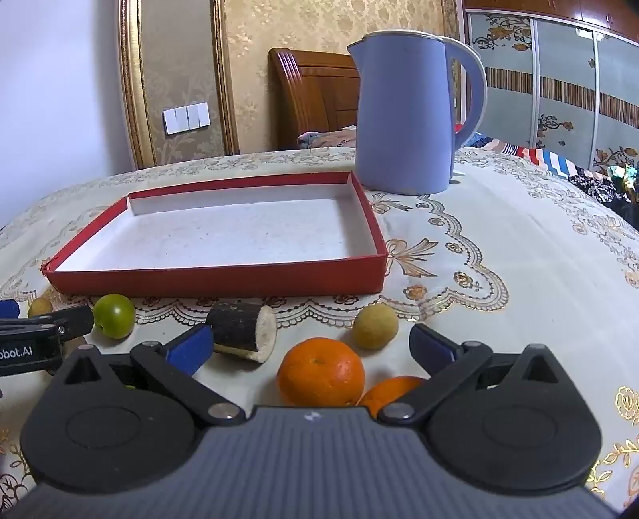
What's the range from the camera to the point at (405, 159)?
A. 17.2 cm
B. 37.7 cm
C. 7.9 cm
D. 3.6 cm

B. 37.7 cm

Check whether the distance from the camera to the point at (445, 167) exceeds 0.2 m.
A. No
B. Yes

B. Yes

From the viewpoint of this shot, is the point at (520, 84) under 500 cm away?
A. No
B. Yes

B. Yes

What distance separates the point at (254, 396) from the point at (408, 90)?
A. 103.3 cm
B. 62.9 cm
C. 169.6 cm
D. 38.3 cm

D. 38.3 cm

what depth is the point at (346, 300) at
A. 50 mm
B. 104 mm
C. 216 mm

C. 216 mm

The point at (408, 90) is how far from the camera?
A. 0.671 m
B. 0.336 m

B. 0.336 m

